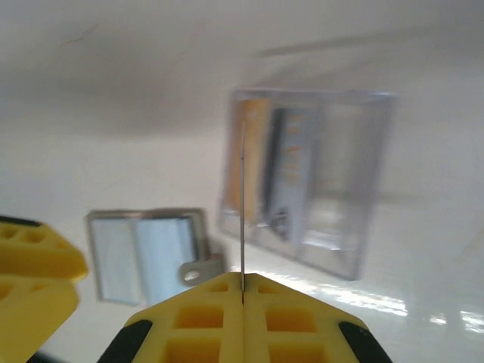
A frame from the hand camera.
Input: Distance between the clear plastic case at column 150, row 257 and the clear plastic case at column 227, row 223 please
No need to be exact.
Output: 9 centimeters
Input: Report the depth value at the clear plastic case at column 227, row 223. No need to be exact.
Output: 27 centimeters
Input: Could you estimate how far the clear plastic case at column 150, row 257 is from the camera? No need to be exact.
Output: 30 centimeters
